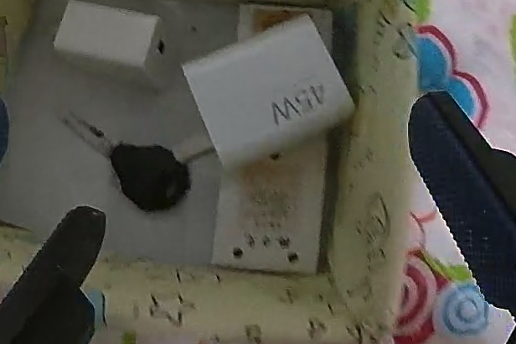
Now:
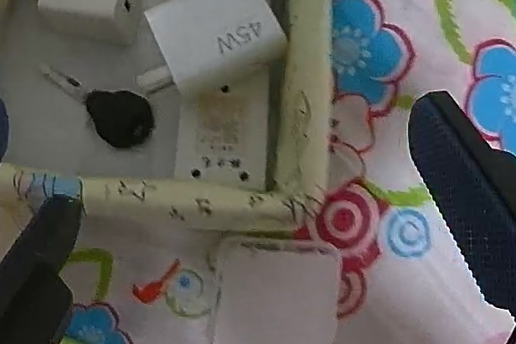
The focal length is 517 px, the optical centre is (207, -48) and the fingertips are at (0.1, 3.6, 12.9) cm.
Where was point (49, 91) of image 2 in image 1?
[67, 138]
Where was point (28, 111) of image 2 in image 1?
[41, 159]
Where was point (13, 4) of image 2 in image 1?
[28, 34]
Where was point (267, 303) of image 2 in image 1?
out of view
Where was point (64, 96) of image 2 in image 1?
[84, 147]
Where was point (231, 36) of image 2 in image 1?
[288, 102]
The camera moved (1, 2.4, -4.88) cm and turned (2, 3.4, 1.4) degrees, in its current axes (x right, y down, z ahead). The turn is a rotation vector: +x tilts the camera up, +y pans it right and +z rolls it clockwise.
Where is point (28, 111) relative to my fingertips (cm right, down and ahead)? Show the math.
Same point in image 1: (41, 159)
Lens distortion: too large to triangulate
Depth by eye ≈ 27.7 cm
Right of the camera ≈ -10.4 cm
Down from the camera ≈ 9.2 cm
From the fingertips = (right, down, depth) − fingertips = (-10.4, 9.2, 27.7) − (0.1, 3.6, 12.9) = (-10.5, 5.6, 14.8) cm
Is that point where the fingertips would close? no
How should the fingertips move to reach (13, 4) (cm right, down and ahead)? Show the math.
Same point in image 1: (28, 34)
Lens distortion: significant, but it mostly cancels in the depth
Corrected for the turn = (28, 34) rotated by (-2, -3.4, -1.4) degrees = (-6, 60)
Parallax in y = 60 − 4 = 56 px
Pixels from centre = 60 − (-48) = 108 px
Depth = (focal length × move down − pixels from centre × move ahead) / parallax = (517 × 2.4 − 108 × (-4.88)) / 56 = (1240.8 − (-527.04)) / 56 = 1767.84 / 56 = 31.6 cm
Right of the camera ≈ -12.5 cm
Down from the camera ≈ 3.4 cm
From the fingertips = (right, down, depth) − fingertips = (-12.5, 3.4, 31.6) − (0.1, 3.6, 12.9) = (-12.6, -0.2, 18.7) cm
Is that point where the fingertips would close? no
